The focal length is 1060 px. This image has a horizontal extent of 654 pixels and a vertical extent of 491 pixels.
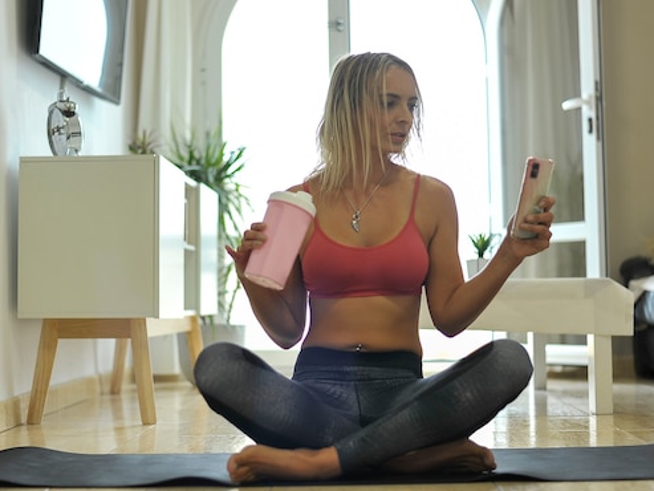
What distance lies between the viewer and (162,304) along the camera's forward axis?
128 inches

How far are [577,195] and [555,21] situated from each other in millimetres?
846

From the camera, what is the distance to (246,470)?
1888mm

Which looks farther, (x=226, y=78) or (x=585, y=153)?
(x=226, y=78)

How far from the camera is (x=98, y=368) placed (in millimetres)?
4222

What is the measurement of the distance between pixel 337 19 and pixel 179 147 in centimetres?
109

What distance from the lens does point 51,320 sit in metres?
3.25

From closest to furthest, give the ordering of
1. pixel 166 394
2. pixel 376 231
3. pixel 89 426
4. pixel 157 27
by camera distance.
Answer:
pixel 376 231, pixel 89 426, pixel 166 394, pixel 157 27

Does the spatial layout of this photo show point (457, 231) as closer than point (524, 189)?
No

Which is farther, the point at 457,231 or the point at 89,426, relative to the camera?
the point at 89,426

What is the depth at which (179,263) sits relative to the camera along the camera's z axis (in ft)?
11.7

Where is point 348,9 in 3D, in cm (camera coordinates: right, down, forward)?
(11, -120, 539)

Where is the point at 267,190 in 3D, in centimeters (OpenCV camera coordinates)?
(-30, -28, 537)

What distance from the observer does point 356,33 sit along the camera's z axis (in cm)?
541

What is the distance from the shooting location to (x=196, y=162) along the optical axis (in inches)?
185

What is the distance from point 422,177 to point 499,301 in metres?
1.30

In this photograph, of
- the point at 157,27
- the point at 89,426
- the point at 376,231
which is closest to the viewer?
the point at 376,231

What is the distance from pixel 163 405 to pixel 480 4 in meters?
2.76

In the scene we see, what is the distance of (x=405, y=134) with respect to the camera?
2154 millimetres

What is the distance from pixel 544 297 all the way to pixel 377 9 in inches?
98.3

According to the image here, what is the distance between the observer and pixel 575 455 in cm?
225

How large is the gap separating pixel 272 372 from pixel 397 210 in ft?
1.46

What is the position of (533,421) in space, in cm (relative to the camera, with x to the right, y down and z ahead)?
(59, 50, 305)
